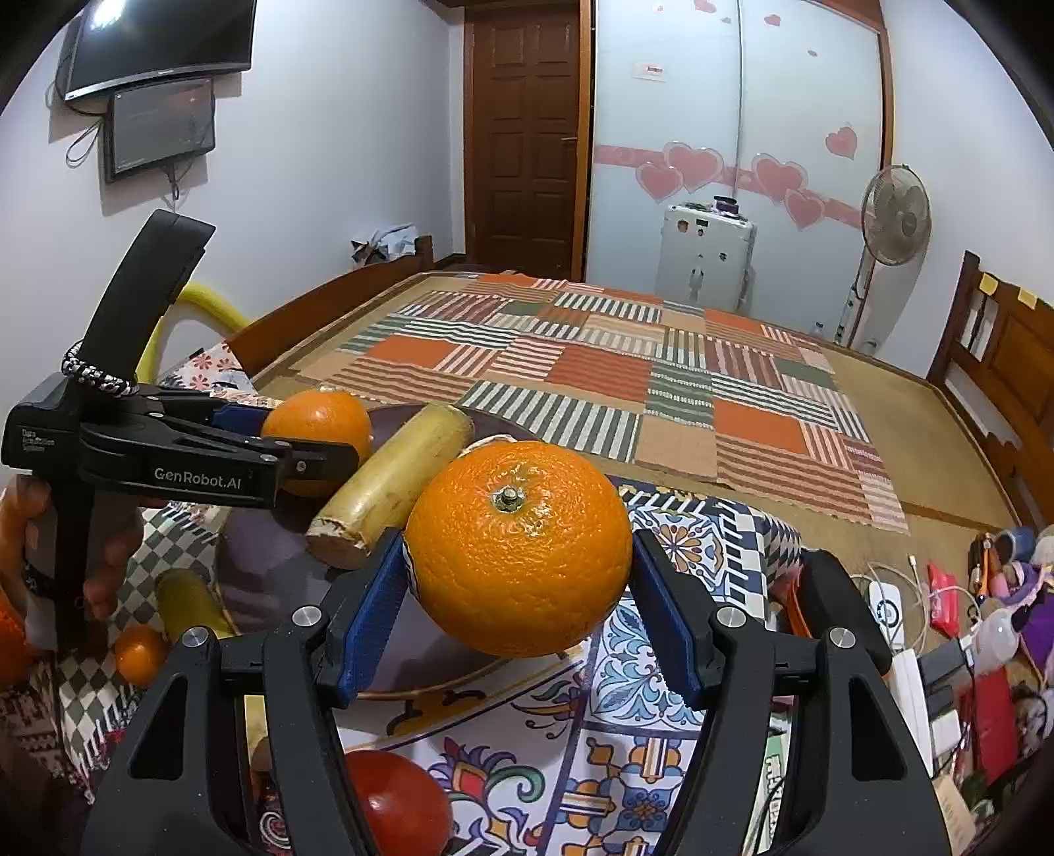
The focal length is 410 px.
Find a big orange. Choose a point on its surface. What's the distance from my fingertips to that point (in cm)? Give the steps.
Where the fingertips would meet: pixel (518, 549), depth ~ 12.9 cm
Big orange: pixel (518, 536), depth ~ 9.1 cm
Forward = object depth - fingertip depth = 9.1 - 12.9 = -3.8 cm
Right of the fingertips ~ 0.0 cm
Down from the fingertips ~ -1.4 cm
Distance = sqrt(forward**2 + right**2 + down**2) = sqrt((-3.8)**2 + 0.0**2 + (-1.4)**2) = 4.0 cm
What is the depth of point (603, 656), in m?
0.16
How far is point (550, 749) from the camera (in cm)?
12.4
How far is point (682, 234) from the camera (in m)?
1.36
